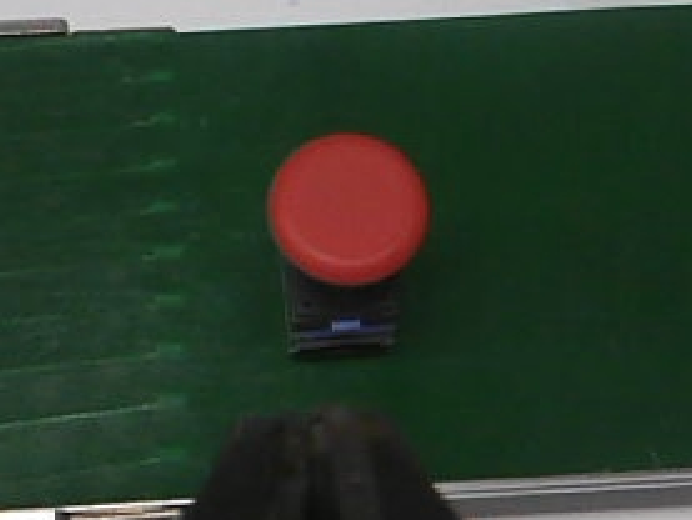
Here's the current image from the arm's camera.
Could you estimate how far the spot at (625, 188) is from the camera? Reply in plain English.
From where the picture was taken, the spot at (625, 188) is about 374 mm away.
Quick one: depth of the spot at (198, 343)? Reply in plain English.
Seen from the camera, the spot at (198, 343) lies at a depth of 351 mm.
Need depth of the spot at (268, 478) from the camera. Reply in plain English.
The distance between the camera and the spot at (268, 478) comes out to 102 mm.
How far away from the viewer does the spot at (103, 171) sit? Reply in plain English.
The distance between the camera and the spot at (103, 171) comes out to 367 mm.
